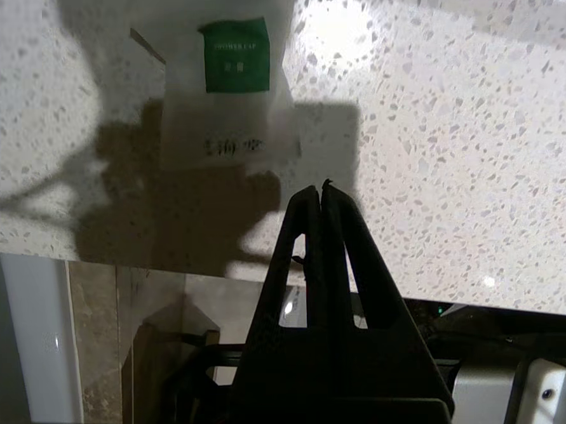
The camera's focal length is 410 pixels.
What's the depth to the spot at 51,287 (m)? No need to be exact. The range from the camera to the spot at 51,287 is 0.56 metres.
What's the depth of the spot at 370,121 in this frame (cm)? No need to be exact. The spot at 370,121 appears at a camera distance of 20 centimetres.
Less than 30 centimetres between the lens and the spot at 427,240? yes
